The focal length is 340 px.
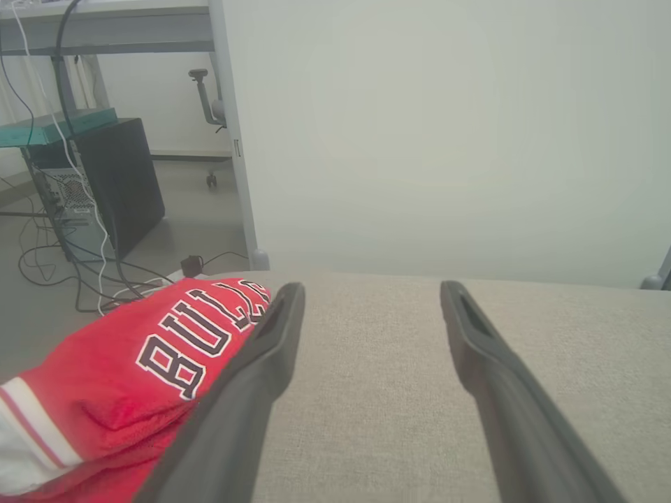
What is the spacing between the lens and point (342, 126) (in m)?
0.72

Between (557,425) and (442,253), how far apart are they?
77.9 cm

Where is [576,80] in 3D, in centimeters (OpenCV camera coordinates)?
(44.4, -31.9, 58.9)

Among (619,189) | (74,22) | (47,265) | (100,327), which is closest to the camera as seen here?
(100,327)

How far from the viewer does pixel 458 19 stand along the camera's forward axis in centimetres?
59.2

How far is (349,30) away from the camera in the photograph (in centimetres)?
63.8

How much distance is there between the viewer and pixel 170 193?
7.509 feet

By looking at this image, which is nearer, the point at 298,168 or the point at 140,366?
the point at 140,366

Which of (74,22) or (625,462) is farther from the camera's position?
(74,22)

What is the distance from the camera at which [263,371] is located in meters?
0.08

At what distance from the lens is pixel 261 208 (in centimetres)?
84.7

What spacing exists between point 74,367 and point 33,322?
117.9 centimetres

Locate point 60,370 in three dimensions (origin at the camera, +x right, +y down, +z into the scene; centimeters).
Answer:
(-17.0, 7.4, 22.3)

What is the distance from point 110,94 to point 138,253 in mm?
2161

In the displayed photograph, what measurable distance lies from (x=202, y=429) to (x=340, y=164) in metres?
0.73

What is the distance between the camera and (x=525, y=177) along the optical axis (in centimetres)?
68.3

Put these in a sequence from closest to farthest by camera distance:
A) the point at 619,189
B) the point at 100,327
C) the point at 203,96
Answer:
the point at 100,327, the point at 619,189, the point at 203,96

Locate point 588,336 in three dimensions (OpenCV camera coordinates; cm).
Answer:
(28.9, 9.7, 35.4)

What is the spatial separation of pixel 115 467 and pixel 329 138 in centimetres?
64.2

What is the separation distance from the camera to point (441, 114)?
66.7 cm

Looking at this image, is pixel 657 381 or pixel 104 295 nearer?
pixel 657 381

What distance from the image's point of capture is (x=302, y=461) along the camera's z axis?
258 millimetres

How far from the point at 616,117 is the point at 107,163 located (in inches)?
62.23
